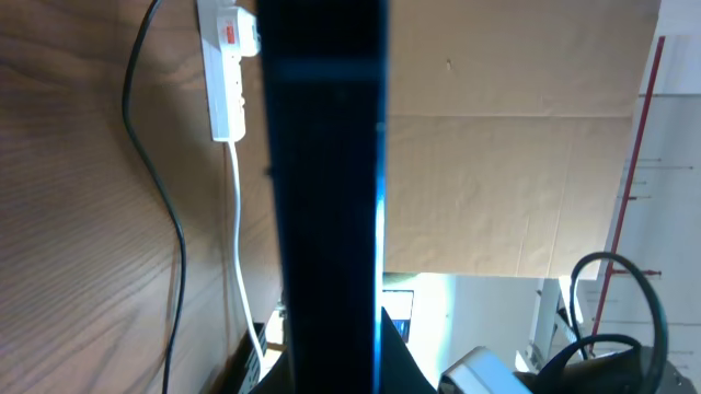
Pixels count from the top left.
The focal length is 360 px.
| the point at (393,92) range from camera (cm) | 83.6 |
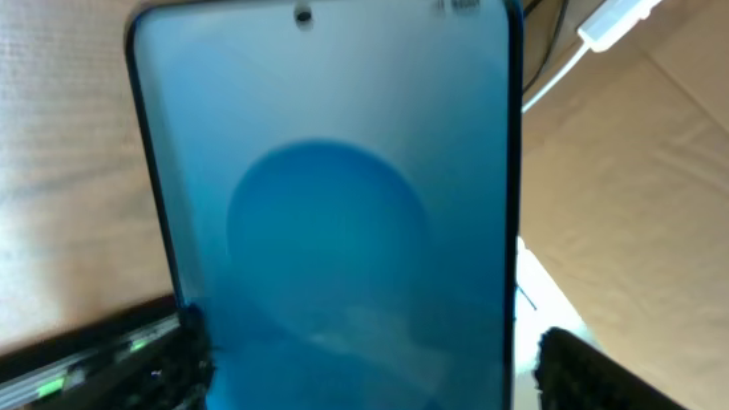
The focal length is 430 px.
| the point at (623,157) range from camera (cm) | 78.6 |
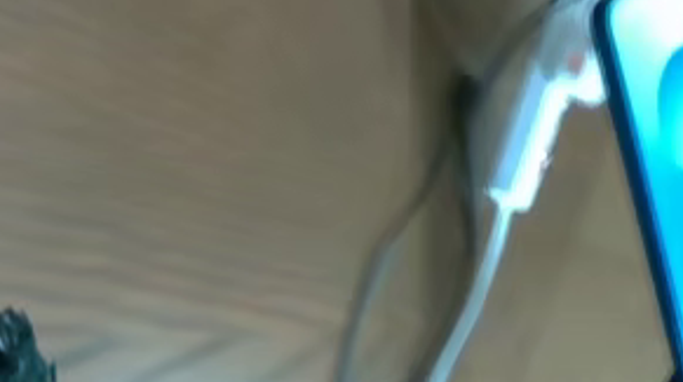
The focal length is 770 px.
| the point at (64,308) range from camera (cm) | 27.0 |
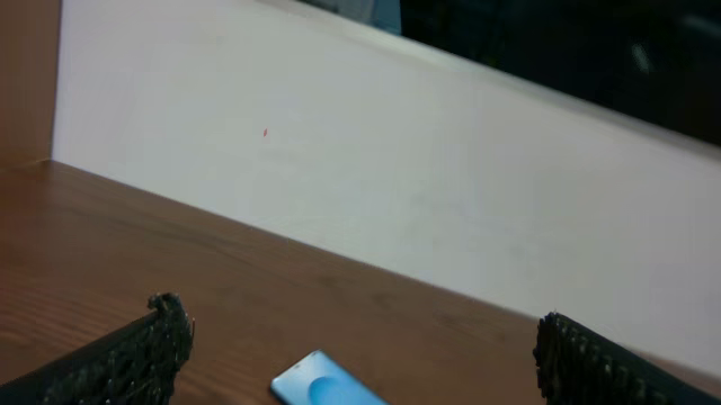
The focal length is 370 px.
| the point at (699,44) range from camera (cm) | 69.5 |
